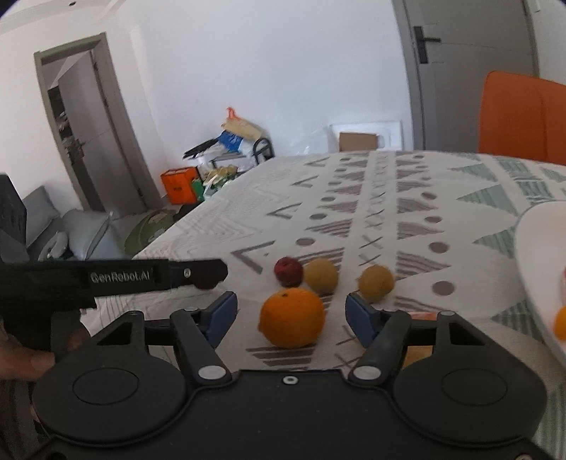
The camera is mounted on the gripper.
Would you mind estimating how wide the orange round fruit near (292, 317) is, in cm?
4.1 centimetres
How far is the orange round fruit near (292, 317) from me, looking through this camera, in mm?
154 millimetres
